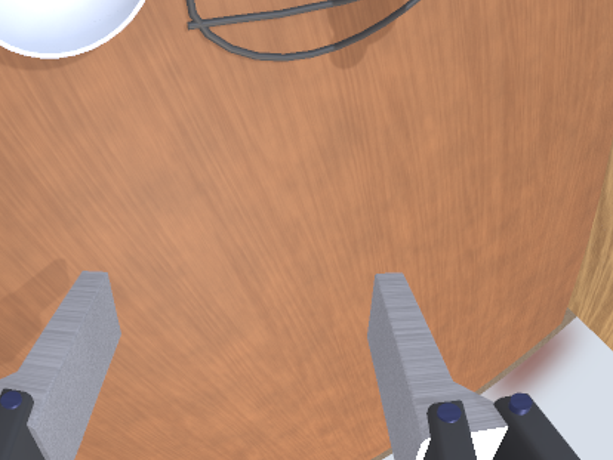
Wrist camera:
Question: The point at (197, 185) right of the gripper? Reply YES or NO.
Answer: NO.

Question: vertical gripper-frame offset to the point at (49, 300)?
Answer: 17.2cm down.

Question: Gripper needs to go left or right to reach the point at (49, 300)?
Answer: Left.

Question: Along the tool's pointing axis, how far past the tip is the point at (197, 185)?
Answer: Roughly 25.2cm.

Question: Tell me the along-axis distance from the gripper's tips to the point at (49, 300).
Answer: Roughly 21.1cm.

